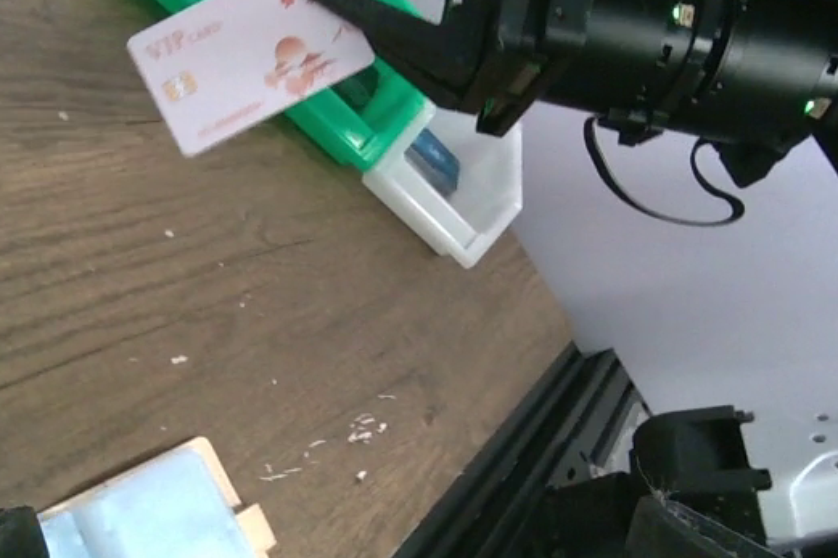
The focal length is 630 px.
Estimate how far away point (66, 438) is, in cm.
27.0
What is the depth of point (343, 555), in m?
0.341
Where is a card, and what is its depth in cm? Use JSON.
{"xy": [245, 66], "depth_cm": 24.5}
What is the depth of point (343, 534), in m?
0.348
